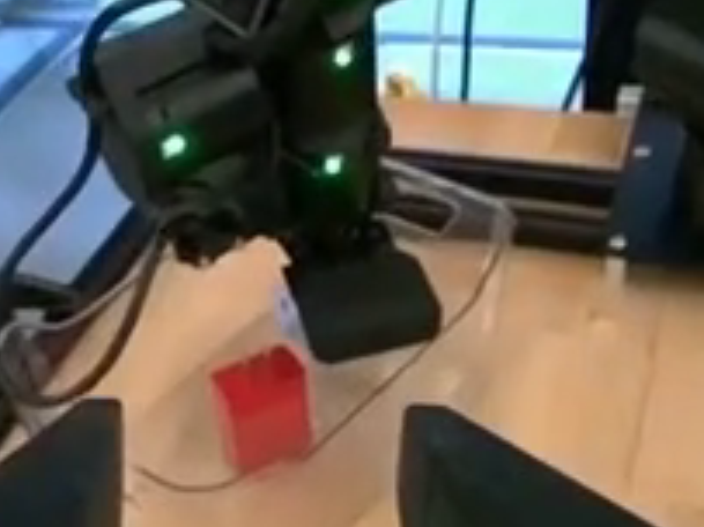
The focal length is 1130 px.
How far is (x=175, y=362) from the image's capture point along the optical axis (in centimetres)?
69.1

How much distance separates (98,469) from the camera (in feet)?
0.285

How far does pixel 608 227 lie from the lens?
2.427 ft

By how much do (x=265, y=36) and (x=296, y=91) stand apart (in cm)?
3.9

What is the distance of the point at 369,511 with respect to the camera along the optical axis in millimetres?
593

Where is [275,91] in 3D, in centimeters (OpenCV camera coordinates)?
(-3.5, -7.5, 49.5)

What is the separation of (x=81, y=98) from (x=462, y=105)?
46.9 centimetres

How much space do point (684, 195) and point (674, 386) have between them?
132 mm

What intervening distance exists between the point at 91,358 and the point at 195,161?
262mm

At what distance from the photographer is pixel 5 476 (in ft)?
0.270

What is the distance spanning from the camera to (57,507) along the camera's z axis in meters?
0.077

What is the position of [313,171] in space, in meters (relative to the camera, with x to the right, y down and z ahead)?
(-0.019, -0.042, 0.518)

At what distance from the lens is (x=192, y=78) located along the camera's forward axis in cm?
46.5

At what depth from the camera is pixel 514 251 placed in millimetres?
759

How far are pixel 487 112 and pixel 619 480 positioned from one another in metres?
0.363

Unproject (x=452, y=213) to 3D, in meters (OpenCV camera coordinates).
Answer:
(0.063, -0.034, 0.776)

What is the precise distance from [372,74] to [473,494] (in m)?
0.435

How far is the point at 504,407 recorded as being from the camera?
647mm
